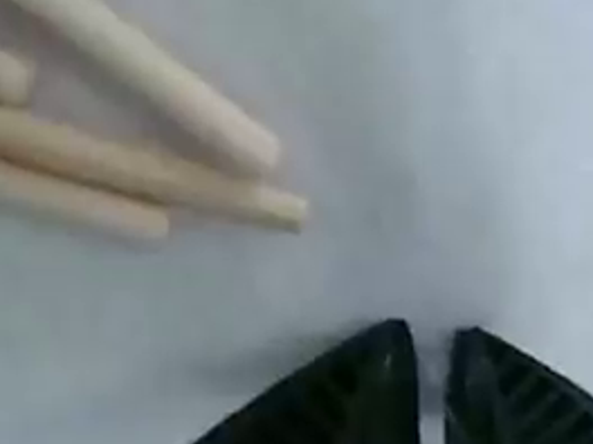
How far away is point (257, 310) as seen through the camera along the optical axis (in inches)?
5.24

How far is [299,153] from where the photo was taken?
125 millimetres

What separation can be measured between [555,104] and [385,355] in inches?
1.49

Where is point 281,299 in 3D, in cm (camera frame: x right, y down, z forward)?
(-0.2, 1.0, 13.3)

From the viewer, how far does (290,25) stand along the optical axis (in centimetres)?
12.0

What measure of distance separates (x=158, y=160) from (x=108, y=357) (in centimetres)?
2.8

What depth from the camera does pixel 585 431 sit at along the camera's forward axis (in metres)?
0.104

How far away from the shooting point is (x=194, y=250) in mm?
130

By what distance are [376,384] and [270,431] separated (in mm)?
14

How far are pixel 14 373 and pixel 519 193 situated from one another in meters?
0.067

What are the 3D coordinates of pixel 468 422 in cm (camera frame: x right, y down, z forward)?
(2.0, 2.4, 11.9)

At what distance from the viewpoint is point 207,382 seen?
136 millimetres

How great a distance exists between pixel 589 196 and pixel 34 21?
6.9 centimetres

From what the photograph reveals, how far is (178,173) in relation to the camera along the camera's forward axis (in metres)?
0.122

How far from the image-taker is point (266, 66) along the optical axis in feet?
0.398

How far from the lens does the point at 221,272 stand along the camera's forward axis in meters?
0.131

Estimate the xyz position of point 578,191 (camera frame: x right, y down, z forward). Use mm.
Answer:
(36, -4, 128)
